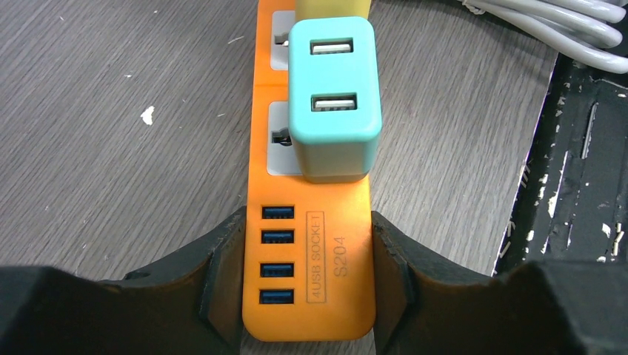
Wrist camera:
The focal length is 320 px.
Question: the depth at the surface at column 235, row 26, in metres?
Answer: 0.185 metres.

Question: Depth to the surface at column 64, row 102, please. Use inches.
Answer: 6.5 inches.

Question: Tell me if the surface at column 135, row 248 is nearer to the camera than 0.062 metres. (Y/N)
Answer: N.

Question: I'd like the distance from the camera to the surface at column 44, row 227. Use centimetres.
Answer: 14.6 centimetres.

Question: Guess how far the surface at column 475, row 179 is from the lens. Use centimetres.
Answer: 16.6 centimetres.

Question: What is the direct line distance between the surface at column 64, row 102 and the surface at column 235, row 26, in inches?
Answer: 3.9 inches.

